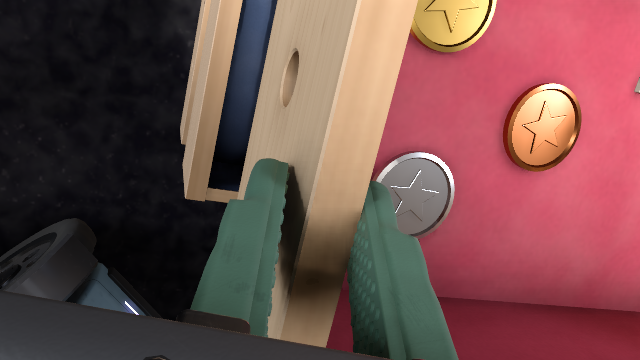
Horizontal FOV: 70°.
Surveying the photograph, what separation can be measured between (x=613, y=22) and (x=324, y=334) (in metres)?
0.243

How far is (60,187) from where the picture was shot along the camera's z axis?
95.4 cm

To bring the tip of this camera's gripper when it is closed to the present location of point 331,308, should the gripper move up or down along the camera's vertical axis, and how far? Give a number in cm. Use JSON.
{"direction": "down", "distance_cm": 3.3}

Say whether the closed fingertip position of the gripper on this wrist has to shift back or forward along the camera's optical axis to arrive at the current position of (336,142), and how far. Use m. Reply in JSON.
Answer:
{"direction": "back", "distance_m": 0.028}

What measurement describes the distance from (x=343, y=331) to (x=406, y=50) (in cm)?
13.8

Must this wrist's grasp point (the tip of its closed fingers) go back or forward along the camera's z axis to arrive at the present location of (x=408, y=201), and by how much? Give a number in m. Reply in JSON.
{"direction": "forward", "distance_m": 0.093}

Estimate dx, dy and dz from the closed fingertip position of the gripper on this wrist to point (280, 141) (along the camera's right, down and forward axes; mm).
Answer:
(-13, -19, 15)

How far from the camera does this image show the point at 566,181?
0.280 meters

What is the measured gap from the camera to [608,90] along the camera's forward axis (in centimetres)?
27.1

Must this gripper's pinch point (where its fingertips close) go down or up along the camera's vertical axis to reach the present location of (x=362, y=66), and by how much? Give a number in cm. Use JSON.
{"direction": "up", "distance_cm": 3.5}

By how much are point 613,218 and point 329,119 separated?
10.36 inches

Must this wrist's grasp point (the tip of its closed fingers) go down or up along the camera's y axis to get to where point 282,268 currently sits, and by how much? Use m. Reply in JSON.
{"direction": "down", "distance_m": 0.022}

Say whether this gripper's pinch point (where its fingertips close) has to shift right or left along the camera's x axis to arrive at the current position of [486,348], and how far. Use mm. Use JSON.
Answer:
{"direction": "right", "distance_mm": 83}

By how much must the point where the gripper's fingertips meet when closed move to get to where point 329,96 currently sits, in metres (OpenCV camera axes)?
(0.004, -0.028, -0.028)

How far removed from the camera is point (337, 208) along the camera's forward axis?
13.0 centimetres

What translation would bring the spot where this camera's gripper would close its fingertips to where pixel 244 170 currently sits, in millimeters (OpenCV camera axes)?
(-36, -10, 73)

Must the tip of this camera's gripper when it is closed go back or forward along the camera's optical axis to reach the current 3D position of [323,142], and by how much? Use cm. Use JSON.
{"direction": "back", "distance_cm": 2.9}

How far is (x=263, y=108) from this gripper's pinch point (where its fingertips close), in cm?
6.9

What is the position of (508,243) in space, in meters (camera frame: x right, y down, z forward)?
(0.115, 0.039, 0.281)

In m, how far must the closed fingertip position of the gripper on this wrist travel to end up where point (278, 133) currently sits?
0.033
